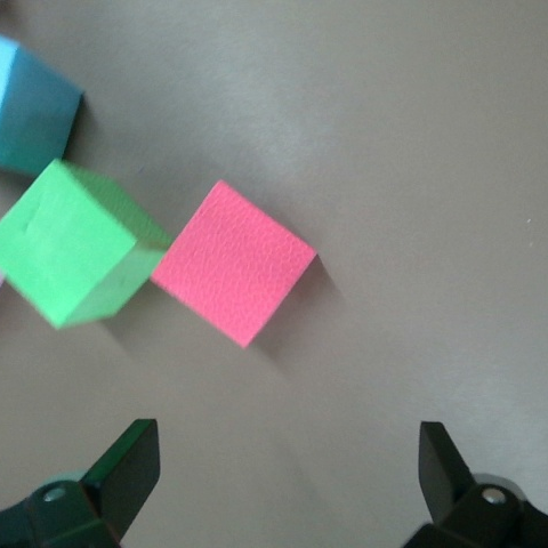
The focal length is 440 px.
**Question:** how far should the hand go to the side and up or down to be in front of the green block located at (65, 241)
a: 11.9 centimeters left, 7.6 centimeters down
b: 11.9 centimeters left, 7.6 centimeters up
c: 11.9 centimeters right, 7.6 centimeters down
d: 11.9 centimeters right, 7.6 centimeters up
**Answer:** b

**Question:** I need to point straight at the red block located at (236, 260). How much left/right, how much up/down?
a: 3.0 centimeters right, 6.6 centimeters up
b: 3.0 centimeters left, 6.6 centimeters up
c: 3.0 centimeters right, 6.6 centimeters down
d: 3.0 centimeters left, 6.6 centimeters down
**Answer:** b

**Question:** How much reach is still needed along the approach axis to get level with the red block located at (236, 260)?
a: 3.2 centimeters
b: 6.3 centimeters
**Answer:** b

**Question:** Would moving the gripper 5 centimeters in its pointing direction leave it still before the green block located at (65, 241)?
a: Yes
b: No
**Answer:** a

